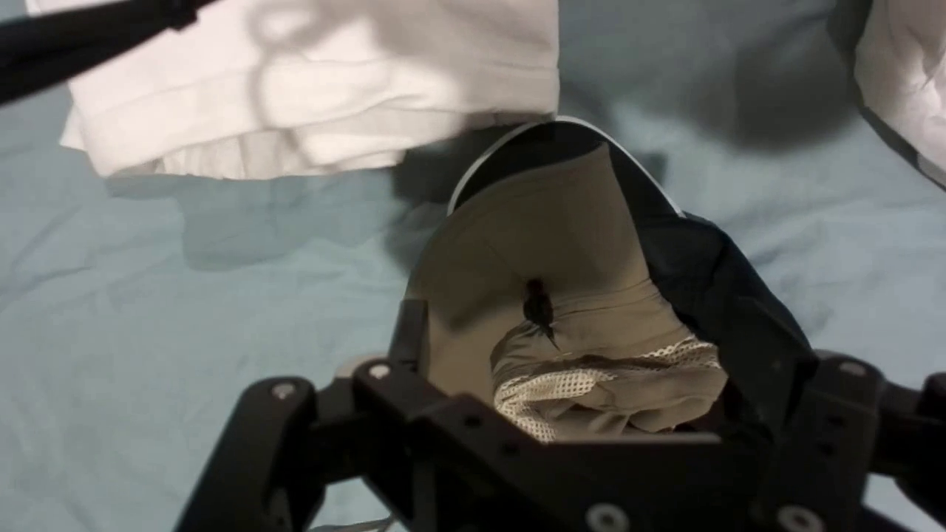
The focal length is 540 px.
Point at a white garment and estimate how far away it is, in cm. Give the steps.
Location: (297, 87)
Edges: (70, 89), (558, 89)
Size in pixels = 558 − 70 = 488 px
Real size ≈ 23.9 cm
Distance from the camera = focal length × real size / size in pixels = 540 × 23.9 / 488 = 26.4 cm
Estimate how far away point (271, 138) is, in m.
0.281
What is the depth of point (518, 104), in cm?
28.1
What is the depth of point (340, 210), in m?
0.359
